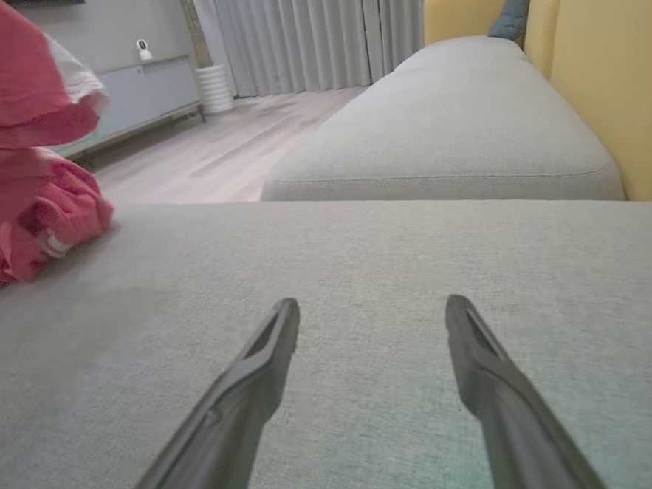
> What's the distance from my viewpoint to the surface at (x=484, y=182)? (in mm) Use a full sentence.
The z-distance from the camera to the surface at (x=484, y=182) is 488 millimetres.
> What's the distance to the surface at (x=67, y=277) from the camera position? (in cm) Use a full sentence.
From the lens, the surface at (x=67, y=277) is about 33.4 centimetres away.
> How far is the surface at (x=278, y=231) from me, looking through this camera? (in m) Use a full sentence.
The surface at (x=278, y=231) is at a depth of 0.336 metres.
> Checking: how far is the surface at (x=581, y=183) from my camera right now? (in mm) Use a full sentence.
The depth of the surface at (x=581, y=183) is 450 millimetres.
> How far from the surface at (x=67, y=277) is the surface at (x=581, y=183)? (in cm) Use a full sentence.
Going straight from the surface at (x=581, y=183) to the surface at (x=67, y=277) covers 58.0 centimetres.
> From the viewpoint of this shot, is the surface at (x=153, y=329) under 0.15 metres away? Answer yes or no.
no
